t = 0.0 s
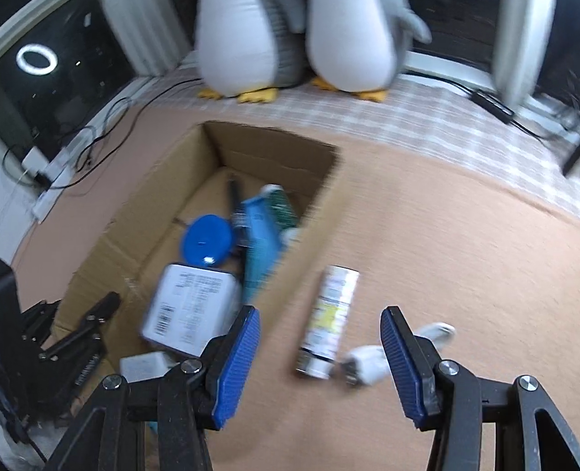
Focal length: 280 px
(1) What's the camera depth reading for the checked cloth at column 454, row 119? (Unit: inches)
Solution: 10.7in.
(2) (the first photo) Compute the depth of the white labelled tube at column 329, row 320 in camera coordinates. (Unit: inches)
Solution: 7.4in.
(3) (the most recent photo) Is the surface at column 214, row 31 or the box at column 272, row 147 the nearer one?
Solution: The box at column 272, row 147.
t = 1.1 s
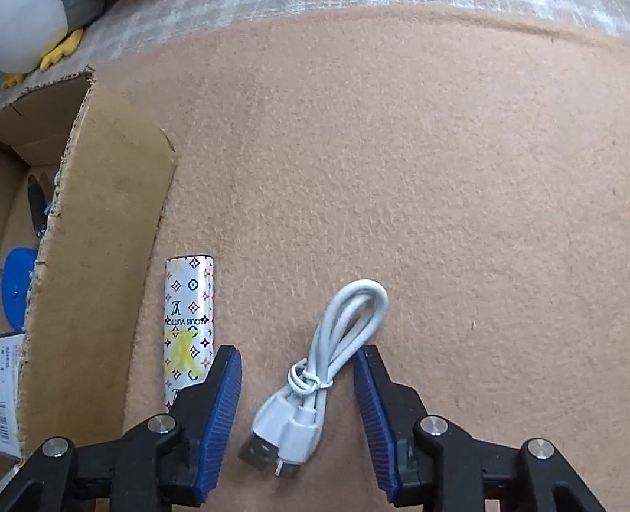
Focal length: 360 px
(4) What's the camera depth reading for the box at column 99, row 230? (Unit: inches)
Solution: 4.7in.
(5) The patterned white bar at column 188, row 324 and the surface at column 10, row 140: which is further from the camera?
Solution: The surface at column 10, row 140.
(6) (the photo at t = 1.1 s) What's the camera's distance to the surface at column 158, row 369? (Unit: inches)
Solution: 5.7in.
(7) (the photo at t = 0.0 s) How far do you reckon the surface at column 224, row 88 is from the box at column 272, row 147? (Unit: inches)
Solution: 8.5in.
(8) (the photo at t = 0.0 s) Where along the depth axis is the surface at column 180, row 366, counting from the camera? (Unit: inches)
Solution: 3.0in.
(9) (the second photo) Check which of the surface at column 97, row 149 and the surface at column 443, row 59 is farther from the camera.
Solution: The surface at column 443, row 59.
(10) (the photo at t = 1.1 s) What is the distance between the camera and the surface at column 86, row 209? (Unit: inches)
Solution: 4.3in.
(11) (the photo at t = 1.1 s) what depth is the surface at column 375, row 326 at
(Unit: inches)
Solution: 4.7in.
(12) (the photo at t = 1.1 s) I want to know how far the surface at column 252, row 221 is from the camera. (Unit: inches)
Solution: 5.9in.
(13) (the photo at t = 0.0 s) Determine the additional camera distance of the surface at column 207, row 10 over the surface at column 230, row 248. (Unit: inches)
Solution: 2.2in.
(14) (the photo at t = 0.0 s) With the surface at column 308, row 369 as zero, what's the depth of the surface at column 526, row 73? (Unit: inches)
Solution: 1.3in.
